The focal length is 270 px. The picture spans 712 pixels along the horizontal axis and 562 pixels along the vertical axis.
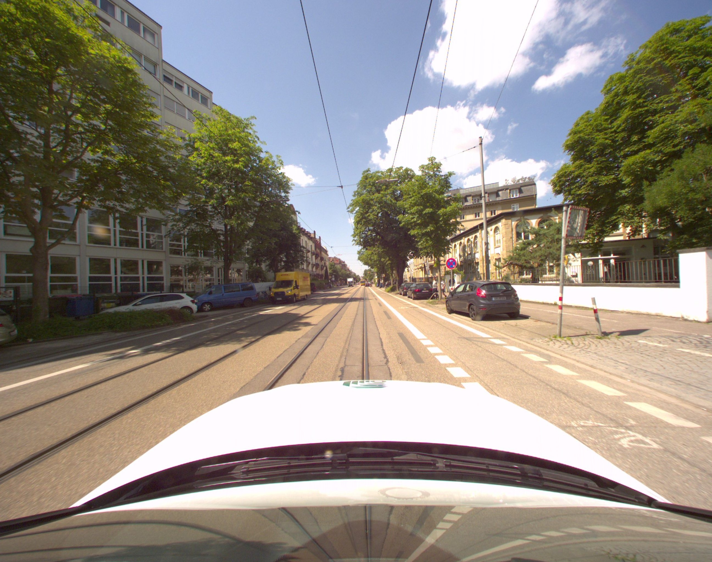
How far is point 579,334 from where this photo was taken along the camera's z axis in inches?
264

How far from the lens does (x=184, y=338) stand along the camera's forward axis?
8417mm

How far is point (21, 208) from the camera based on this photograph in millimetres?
9907

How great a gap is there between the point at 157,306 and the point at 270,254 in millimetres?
19137

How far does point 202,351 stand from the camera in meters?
6.33

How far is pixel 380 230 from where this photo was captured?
3744 centimetres

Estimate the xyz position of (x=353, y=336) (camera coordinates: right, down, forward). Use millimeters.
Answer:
(-220, 1594, 7574)

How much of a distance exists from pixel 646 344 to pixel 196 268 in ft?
104

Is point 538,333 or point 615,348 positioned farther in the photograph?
point 538,333

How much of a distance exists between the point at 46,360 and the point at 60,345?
2362mm

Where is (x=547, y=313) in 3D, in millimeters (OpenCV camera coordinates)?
(7012, 1275, 10035)

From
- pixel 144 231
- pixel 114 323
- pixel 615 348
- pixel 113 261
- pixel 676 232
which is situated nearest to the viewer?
pixel 615 348

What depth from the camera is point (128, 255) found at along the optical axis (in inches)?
855

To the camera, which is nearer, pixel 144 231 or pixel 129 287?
pixel 129 287

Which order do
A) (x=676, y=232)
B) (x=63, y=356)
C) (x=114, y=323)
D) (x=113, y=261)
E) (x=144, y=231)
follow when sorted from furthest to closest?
1. (x=144, y=231)
2. (x=113, y=261)
3. (x=676, y=232)
4. (x=114, y=323)
5. (x=63, y=356)

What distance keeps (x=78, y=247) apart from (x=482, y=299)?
2658cm

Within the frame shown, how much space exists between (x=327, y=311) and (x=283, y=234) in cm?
2780

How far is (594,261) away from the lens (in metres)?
22.9

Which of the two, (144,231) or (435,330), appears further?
(144,231)

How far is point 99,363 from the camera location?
18.9 ft

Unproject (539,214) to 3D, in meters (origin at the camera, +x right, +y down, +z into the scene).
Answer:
(17.54, -6.34, 26.26)

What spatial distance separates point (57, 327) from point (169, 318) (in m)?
3.37

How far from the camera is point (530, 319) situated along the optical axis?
30.7ft
